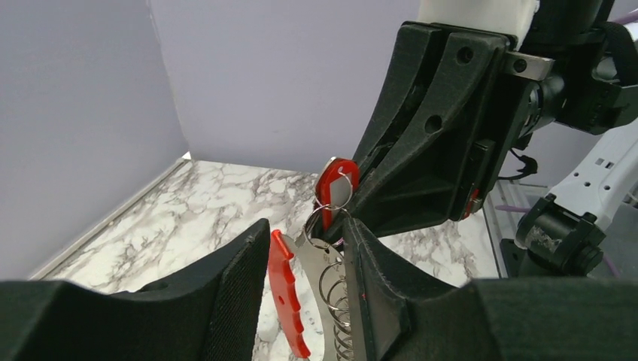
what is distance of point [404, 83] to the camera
166 mm
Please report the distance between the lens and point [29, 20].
491 mm
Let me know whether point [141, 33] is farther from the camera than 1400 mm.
no
